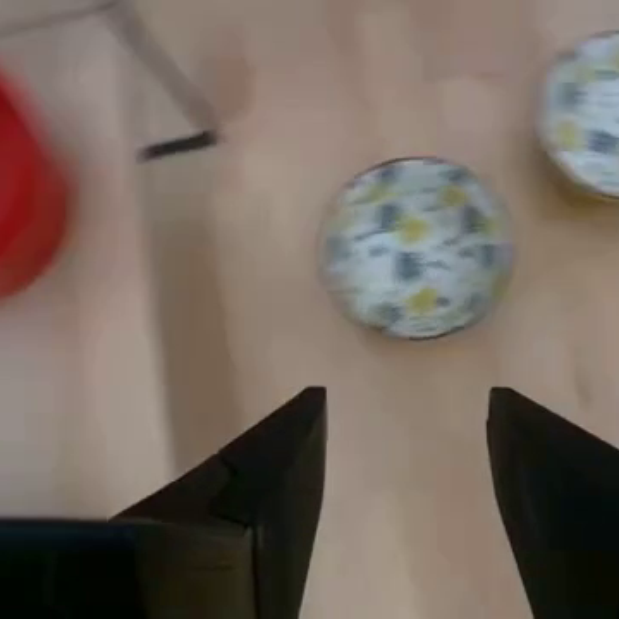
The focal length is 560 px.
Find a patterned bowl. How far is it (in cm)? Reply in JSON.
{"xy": [416, 243], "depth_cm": 40.3}
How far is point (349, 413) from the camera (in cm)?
40.2
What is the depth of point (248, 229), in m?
0.425
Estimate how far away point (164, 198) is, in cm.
43.2
